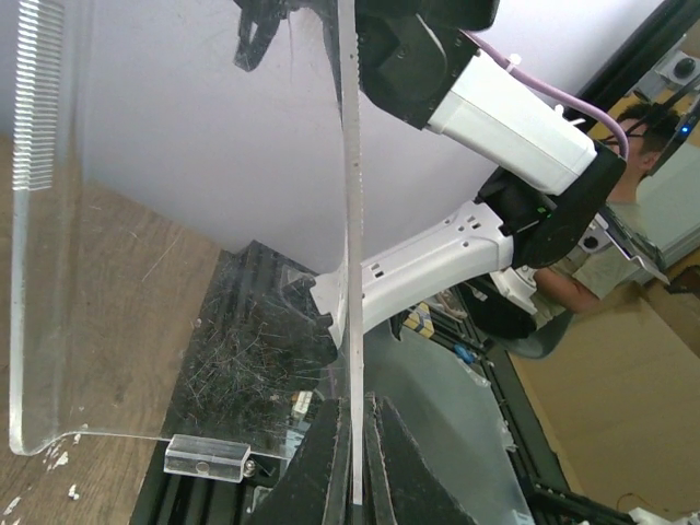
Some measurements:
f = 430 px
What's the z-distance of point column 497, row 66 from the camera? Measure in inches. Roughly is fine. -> 11 in.
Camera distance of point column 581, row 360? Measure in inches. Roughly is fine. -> 110 in.
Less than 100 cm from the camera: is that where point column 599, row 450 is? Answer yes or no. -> No.
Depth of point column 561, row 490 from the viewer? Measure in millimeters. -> 696 mm.
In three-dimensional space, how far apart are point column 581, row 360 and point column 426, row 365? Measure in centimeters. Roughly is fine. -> 248 cm.
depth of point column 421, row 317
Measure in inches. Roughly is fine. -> 35 in.
